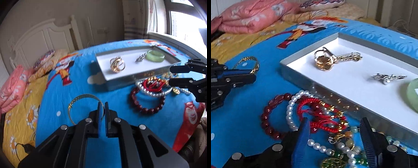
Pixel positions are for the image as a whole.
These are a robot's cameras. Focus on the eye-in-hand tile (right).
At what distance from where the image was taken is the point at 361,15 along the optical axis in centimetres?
102.9

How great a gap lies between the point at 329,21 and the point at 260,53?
0.291 metres

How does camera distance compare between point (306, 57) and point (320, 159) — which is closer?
point (320, 159)

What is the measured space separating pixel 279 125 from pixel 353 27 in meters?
0.406

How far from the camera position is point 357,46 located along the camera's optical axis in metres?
0.293

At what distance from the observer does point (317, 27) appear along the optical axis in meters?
0.444

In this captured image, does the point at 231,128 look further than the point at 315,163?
Yes

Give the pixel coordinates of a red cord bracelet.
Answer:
(320, 117)

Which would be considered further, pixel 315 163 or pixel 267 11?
pixel 267 11

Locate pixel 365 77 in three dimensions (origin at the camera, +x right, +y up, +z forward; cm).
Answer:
(8.6, 1.2, 22.7)

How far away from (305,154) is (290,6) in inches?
53.61

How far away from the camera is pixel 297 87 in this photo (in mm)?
220

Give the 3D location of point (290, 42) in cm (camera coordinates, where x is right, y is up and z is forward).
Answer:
(-6.4, 10.7, 35.5)

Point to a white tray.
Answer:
(298,71)

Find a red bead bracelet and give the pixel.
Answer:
[270,117]

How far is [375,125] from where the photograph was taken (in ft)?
0.473

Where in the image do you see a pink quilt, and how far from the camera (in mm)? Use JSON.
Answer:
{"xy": [254, 14], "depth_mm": 916}

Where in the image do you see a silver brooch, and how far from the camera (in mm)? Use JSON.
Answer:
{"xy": [389, 78], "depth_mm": 210}

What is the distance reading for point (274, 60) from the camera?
292mm

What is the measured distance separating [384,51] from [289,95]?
0.666ft

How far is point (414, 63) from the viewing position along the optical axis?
0.220 m

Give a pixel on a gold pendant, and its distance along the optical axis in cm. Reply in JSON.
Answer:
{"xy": [333, 166], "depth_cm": 12.1}

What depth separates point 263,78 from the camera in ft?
0.812
